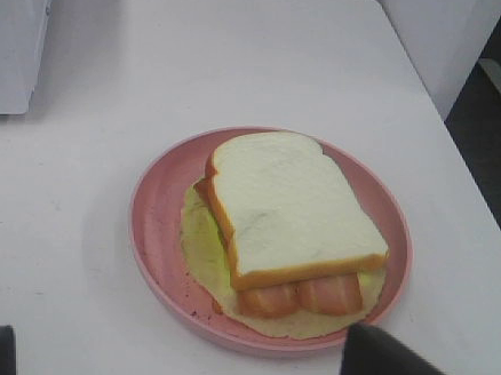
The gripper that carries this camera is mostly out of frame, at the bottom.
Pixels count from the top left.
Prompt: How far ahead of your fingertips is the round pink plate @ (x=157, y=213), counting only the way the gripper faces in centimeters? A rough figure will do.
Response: 32cm

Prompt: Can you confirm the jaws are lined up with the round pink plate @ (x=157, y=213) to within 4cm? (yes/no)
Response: no

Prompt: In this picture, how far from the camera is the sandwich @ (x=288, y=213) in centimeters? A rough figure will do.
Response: 40cm

